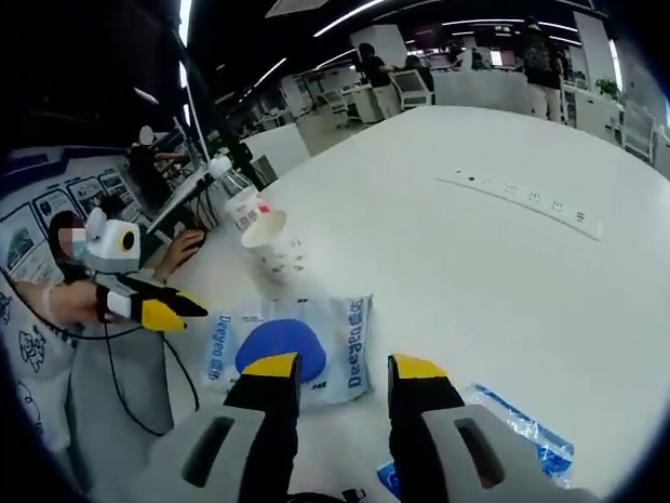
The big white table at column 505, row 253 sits 201 mm from the camera.
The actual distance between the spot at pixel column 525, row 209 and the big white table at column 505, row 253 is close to 99 mm.
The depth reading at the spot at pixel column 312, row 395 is 170 mm.
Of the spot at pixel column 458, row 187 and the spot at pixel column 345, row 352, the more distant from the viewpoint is the spot at pixel column 458, row 187.
